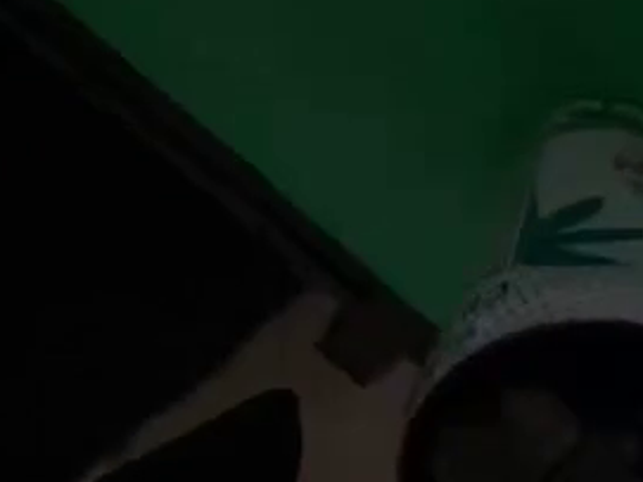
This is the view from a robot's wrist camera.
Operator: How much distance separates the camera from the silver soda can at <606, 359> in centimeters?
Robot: 9.9 centimetres
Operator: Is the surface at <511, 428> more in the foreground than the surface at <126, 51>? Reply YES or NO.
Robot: YES
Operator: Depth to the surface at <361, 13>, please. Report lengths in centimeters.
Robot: 24.2 centimetres
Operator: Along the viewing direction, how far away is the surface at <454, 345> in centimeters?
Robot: 11.3 centimetres
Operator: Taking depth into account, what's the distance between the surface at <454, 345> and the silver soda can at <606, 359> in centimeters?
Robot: 2.3 centimetres
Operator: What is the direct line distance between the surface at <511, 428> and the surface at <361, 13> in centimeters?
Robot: 16.8 centimetres
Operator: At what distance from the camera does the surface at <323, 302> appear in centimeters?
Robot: 29.4 centimetres
